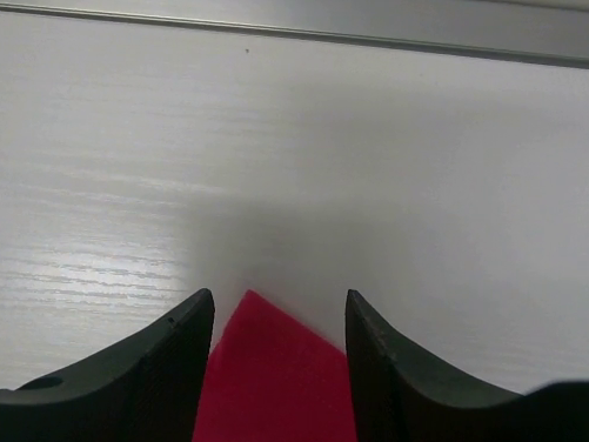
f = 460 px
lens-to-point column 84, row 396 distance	62 millimeters
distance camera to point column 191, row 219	172 millimeters
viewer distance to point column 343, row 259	177 millimeters
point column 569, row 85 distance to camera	185 millimeters
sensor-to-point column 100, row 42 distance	171 millimeters
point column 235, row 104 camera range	175 millimeters
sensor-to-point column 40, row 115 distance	169 millimeters
